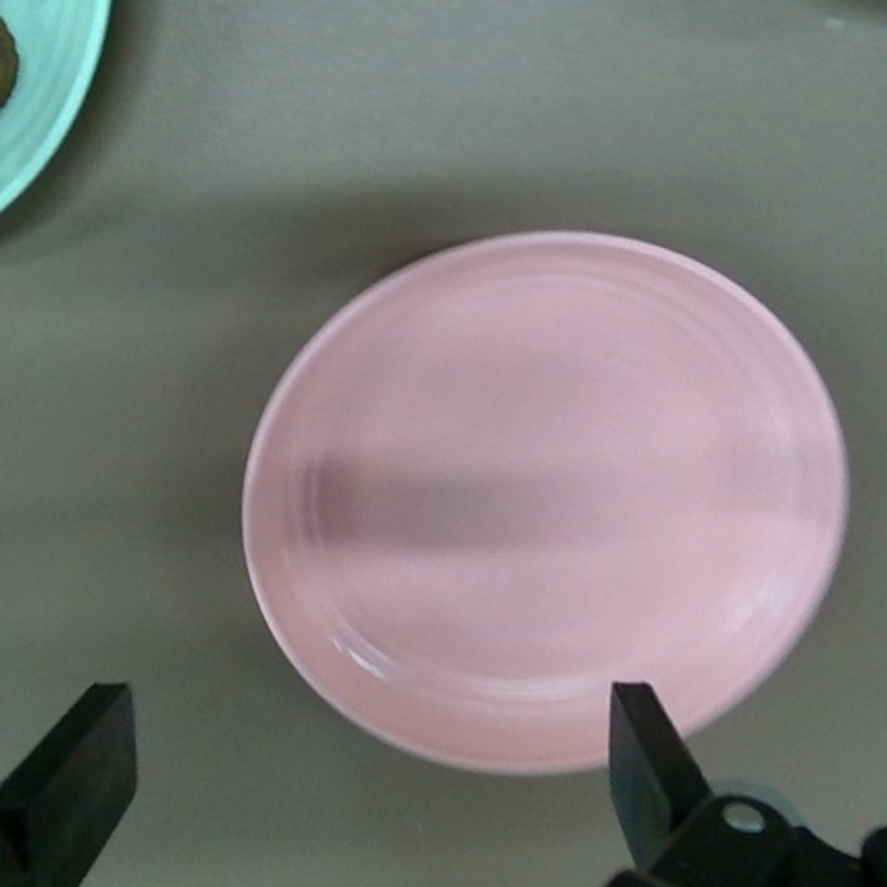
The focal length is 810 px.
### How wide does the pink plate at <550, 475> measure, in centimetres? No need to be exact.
20 centimetres

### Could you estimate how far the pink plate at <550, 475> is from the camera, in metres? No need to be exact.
0.28 metres

